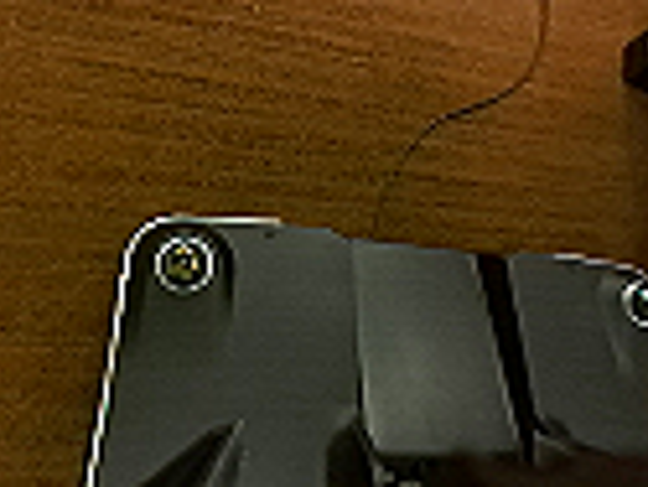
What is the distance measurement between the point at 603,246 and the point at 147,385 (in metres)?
0.840

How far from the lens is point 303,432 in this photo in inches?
16.67

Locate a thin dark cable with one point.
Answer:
(479, 106)

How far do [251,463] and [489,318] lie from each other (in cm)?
31.5

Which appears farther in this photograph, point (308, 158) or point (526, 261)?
point (308, 158)

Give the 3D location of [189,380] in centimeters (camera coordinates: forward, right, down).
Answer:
(41.4, -11.9, 12.2)

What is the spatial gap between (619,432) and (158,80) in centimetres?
80.9

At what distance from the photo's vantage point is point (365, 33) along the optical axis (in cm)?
91.4

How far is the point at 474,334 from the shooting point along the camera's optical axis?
0.541 m

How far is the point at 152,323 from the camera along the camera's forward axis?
1.380ft

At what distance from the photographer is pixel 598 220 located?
949 mm

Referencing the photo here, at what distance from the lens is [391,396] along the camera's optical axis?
19.10 inches

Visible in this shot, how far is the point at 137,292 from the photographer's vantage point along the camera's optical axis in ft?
1.396

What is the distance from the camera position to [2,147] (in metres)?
0.693

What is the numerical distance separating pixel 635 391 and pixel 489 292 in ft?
0.636

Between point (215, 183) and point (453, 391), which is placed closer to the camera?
point (453, 391)

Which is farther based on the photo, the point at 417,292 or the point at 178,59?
the point at 178,59

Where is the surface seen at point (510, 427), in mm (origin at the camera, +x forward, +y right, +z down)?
(508, 199, 197)
